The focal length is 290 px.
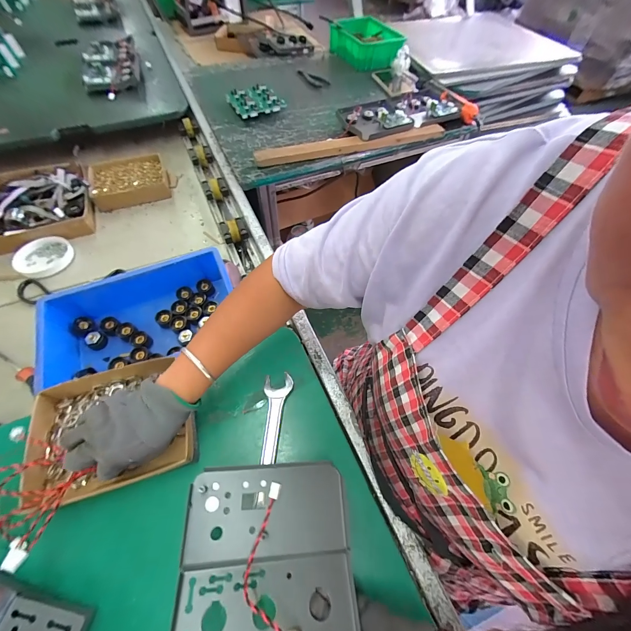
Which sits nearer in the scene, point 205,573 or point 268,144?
point 205,573

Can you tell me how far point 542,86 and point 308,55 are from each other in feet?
2.984

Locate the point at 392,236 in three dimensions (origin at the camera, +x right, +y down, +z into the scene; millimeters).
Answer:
(58, -59, 216)

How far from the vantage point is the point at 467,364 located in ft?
0.683

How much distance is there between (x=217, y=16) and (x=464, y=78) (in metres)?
0.968

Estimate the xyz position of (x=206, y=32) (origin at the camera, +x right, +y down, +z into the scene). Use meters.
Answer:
(-0.441, -1.145, 1.171)

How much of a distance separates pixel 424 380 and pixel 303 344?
0.797 feet

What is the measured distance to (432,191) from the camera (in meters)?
0.195

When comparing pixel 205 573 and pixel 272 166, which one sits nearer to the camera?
pixel 205 573

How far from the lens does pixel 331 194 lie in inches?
43.80

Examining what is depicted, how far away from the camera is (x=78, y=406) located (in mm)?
372

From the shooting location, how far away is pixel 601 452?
169 millimetres

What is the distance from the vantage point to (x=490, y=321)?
195 mm

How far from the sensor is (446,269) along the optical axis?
0.206 metres

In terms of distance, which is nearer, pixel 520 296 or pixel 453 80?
pixel 520 296

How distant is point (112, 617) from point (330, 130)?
95.8cm

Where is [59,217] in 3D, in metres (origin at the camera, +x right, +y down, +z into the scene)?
(-0.580, -0.221, 0.656)

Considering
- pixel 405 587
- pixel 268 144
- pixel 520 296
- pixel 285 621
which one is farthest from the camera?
pixel 268 144

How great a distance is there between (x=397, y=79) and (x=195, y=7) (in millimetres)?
829

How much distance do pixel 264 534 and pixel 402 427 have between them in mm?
171

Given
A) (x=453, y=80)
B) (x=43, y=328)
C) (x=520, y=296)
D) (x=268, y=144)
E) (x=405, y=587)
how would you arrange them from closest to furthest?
(x=520, y=296) < (x=405, y=587) < (x=43, y=328) < (x=268, y=144) < (x=453, y=80)

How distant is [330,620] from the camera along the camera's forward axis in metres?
0.261

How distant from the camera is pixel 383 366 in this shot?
0.914 feet
